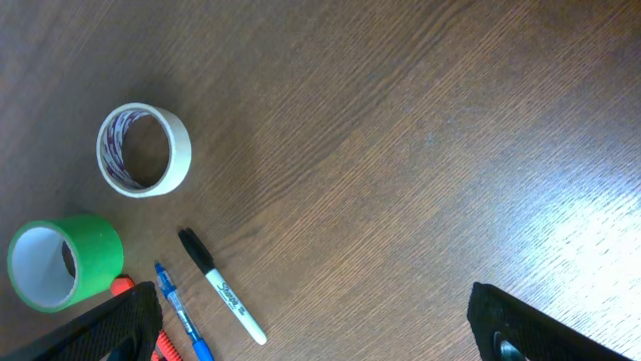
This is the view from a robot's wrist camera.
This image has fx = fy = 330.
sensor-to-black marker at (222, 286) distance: 31.6 centimetres
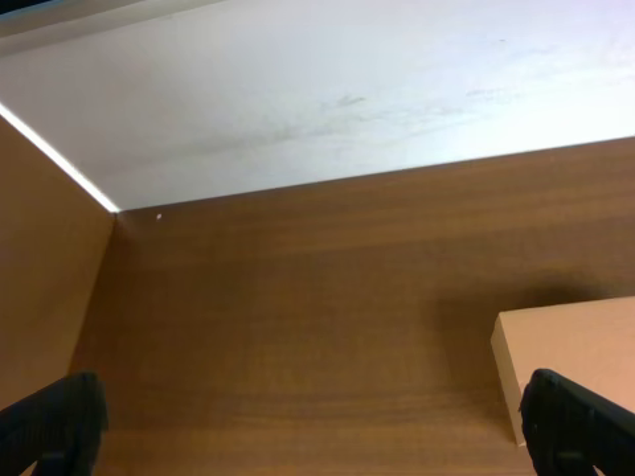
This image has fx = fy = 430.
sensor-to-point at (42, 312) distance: 69.8 centimetres
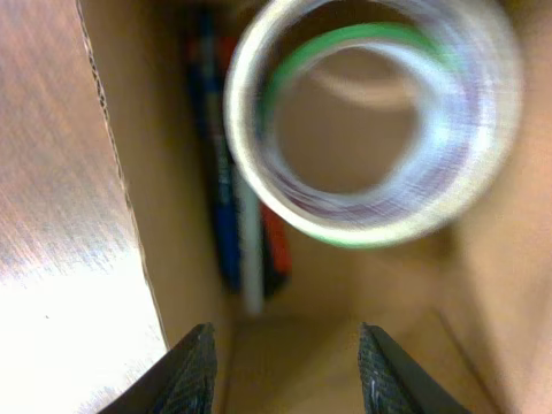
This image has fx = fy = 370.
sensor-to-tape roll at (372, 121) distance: 19.6 centimetres
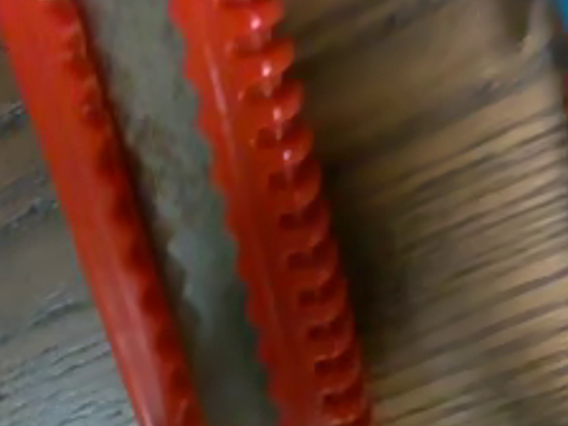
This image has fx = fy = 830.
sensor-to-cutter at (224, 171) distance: 8.1 centimetres
